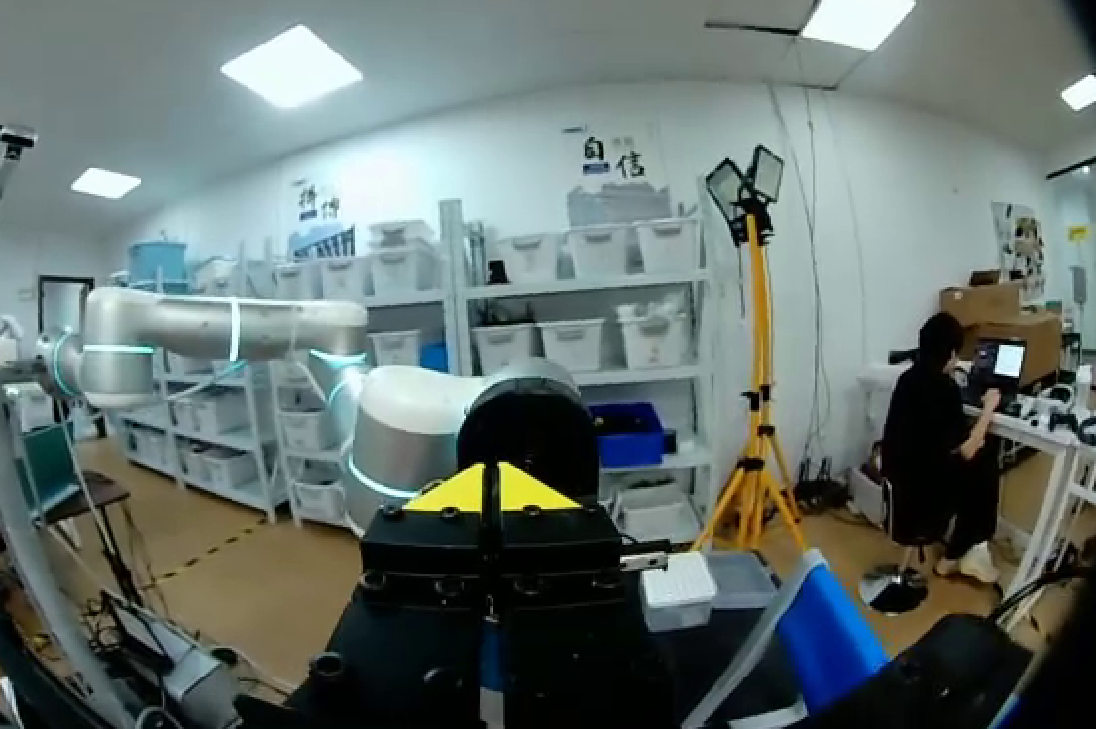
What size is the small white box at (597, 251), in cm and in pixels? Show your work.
Physical size ~ 25.4 cm
Edges: (572, 253), (628, 249)
Size in pixels = sqrt((628 - 572)**2 + (253 - 249)**2) = 56 px
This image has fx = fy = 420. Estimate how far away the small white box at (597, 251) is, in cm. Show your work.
Distance from the camera = focal length * physical size / size in pixels = 420 * 25.4 / 56 = 190.5 cm
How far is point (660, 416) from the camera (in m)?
2.179
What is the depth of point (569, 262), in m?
2.043
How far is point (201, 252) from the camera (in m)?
3.062
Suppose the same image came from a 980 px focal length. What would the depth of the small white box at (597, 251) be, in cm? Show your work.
Distance from the camera = focal length * physical size / size in pixels = 980 * 25.4 / 56 = 444.5 cm
